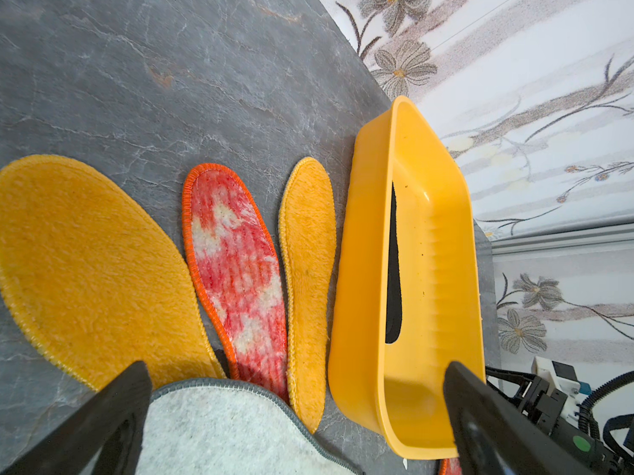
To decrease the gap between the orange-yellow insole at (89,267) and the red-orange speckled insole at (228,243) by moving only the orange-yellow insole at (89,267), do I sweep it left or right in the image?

Right

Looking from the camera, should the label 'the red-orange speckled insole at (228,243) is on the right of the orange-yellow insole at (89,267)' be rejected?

No

